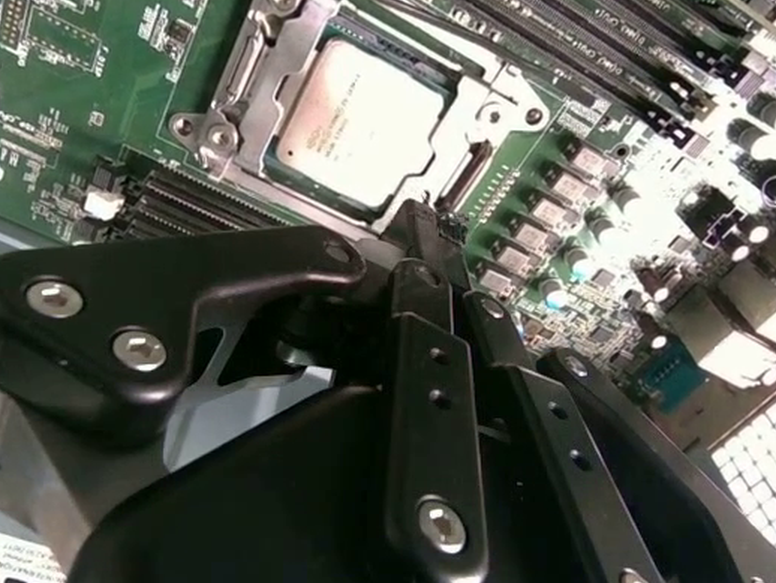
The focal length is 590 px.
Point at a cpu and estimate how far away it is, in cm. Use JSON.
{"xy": [357, 122], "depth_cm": 17.8}
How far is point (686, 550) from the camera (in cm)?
8.6
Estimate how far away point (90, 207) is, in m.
0.18
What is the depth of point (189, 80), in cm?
17.9
